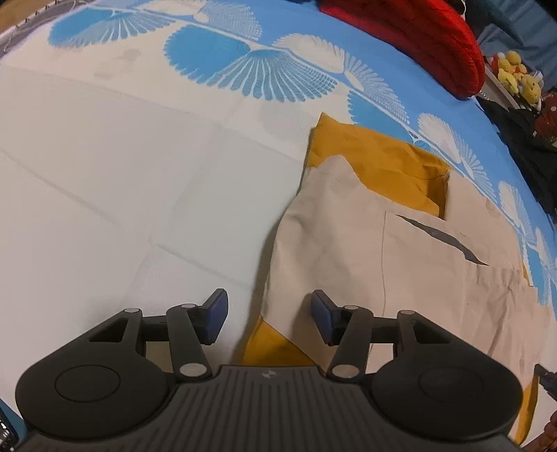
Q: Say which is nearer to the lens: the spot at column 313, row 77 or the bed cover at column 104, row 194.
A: Going with the bed cover at column 104, row 194.
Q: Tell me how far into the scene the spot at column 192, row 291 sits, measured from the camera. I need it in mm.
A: Roughly 193 millimetres from the viewpoint.
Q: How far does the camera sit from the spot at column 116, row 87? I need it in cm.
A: Maybe 24.0 centimetres.
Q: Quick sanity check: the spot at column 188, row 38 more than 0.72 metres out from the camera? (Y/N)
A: N.
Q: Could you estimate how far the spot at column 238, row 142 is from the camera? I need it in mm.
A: 259 millimetres or so.
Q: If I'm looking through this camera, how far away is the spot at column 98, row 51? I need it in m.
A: I'd say 0.254 metres.
